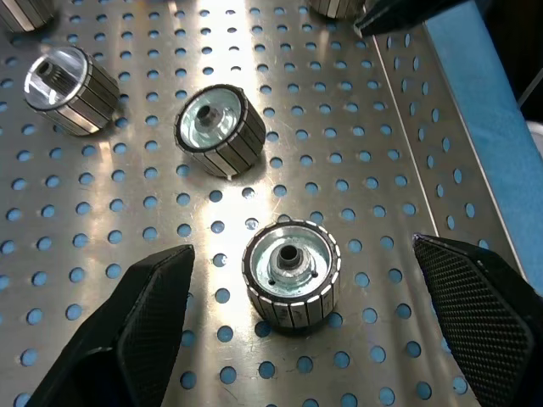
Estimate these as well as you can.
From the viewpoint of this photo, the point at <517, 284> is 0.07 m away.
As for the point at <315, 384> and the point at <307, 104>, the farther away is the point at <307, 104>.
For the point at <327, 236> versus the point at <55, 25>, the deeper object is the point at <55, 25>.
A string stretched from the point at <315, 384> to the point at <517, 284> would measure 0.08 m.
The photo places the point at <265, 90> at a depth of 0.17 m.
The range from the camera to the point at <52, 110> is 0.15 m.
The point at <265, 90> and the point at <55, 25> are 0.12 m apart.
